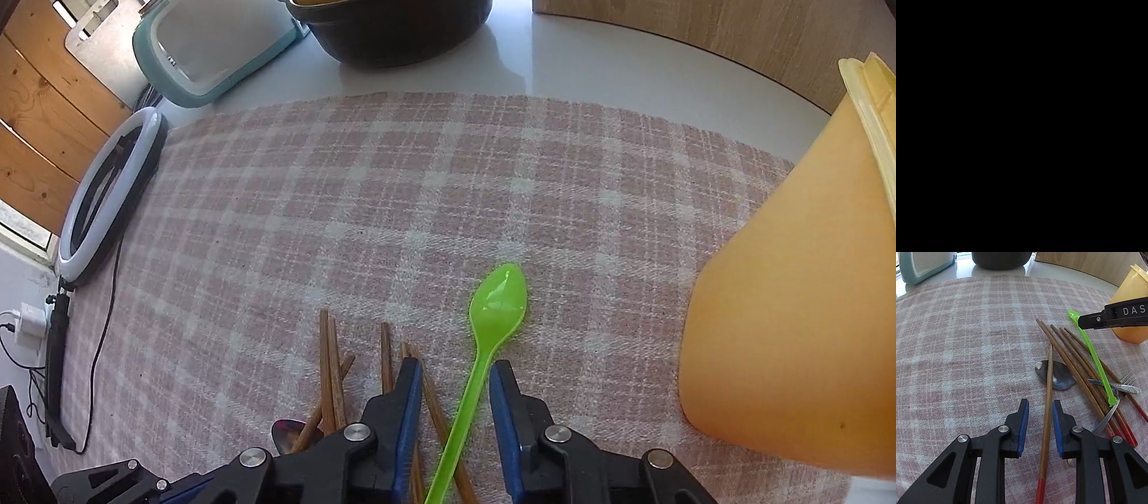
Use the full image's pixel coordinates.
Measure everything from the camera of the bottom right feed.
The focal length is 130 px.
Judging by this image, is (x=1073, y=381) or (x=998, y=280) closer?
(x=1073, y=381)

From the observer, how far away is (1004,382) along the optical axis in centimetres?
14.2

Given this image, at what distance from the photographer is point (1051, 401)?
13.8 cm

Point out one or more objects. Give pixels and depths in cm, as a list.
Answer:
- green plastic spoon (1097, 362): 15.7 cm
- pink checked cloth (951, 341): 14.8 cm
- fork (1129, 379): 17.5 cm
- metal spoon (1058, 375): 15.1 cm

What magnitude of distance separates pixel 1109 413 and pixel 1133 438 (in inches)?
2.51

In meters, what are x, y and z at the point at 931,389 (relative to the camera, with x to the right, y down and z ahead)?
(-0.101, 0.014, 0.124)

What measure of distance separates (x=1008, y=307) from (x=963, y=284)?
0.117 m

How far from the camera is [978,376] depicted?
140 millimetres

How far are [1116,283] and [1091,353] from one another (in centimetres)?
52.0

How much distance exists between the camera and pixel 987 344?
155 mm

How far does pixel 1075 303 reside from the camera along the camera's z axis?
22.0 cm

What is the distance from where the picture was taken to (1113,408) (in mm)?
133

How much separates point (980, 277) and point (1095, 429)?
0.318m

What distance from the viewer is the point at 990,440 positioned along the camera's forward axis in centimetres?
6.8

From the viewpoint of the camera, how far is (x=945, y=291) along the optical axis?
0.178 metres

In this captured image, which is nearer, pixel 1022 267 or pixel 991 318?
pixel 991 318

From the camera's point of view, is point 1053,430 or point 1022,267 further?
point 1022,267

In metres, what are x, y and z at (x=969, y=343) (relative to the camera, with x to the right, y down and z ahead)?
(-0.064, -0.040, 0.151)
